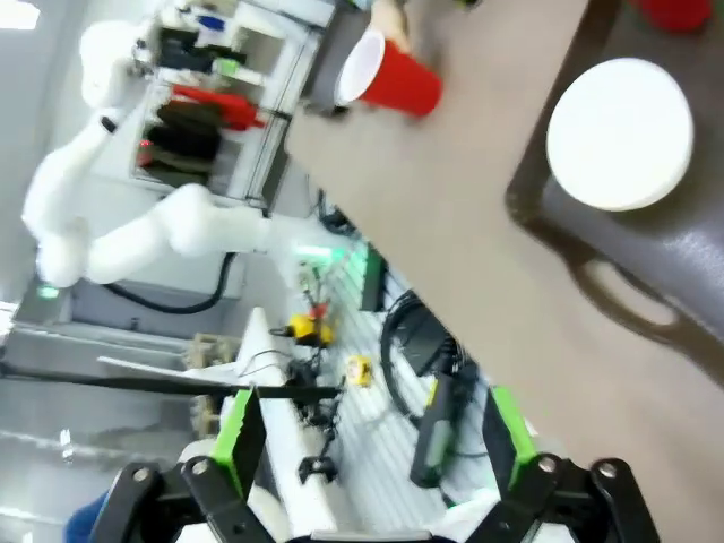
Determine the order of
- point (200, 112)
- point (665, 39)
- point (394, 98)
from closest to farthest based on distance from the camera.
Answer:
point (665, 39) < point (394, 98) < point (200, 112)

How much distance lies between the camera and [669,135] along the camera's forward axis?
19.1 cm

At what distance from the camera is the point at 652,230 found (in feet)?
0.803

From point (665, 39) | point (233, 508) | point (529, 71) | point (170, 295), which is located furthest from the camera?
point (170, 295)

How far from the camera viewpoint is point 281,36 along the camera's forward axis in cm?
374.4

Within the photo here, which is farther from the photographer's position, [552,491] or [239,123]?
[239,123]

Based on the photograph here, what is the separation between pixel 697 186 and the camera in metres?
0.214

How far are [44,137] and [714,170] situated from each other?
5019mm

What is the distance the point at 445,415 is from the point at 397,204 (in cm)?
30.2

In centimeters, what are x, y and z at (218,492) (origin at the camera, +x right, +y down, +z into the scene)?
(-3.4, 4.9, 8.2)

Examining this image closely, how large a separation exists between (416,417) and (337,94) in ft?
2.080

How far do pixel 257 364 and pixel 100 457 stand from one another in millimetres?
2599

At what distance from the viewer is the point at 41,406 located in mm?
2587

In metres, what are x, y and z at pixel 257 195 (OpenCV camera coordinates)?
(-1.248, -0.968, 4.470)

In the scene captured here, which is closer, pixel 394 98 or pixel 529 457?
pixel 529 457

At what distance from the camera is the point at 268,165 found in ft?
14.356

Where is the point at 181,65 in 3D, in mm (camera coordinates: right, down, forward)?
(-336, -389, 617)

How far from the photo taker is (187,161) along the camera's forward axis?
391.6cm

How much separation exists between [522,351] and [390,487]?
45.7 centimetres

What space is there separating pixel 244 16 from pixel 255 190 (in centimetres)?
195.9

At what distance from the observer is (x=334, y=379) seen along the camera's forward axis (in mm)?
912

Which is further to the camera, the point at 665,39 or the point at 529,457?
the point at 665,39

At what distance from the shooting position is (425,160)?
0.506 meters
